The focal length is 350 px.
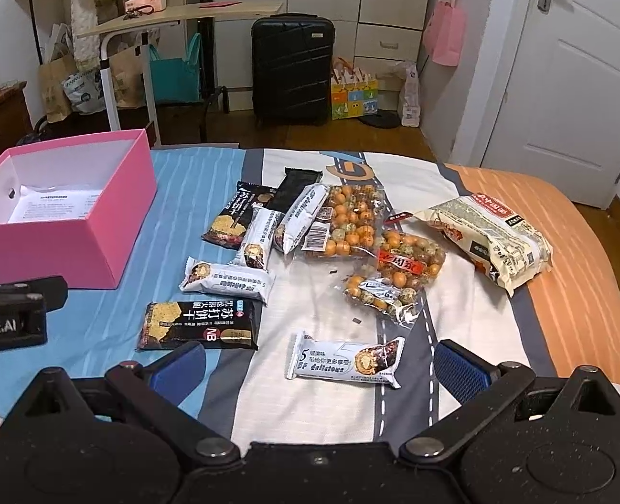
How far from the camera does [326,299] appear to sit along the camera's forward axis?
0.377 meters

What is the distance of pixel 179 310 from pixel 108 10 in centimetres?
161.0

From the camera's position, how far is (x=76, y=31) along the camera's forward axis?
37.28 inches

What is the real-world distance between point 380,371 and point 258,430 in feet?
0.381

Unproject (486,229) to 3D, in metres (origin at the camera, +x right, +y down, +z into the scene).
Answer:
(0.214, -0.029, 0.395)

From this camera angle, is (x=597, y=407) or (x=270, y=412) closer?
(x=597, y=407)

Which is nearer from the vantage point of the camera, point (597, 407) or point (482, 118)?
point (597, 407)

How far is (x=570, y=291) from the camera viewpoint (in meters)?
0.378

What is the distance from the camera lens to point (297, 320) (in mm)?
357

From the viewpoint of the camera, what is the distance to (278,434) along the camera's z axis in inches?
10.61

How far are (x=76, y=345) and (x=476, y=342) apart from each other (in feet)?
1.400

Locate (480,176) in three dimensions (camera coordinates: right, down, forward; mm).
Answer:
(301, -135, 572)

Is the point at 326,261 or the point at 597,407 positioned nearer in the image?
the point at 597,407

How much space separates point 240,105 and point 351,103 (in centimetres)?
55.6

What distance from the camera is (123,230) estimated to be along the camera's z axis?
388mm

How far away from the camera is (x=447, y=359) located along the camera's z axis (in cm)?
11.1

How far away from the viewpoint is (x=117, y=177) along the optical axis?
1.168 feet
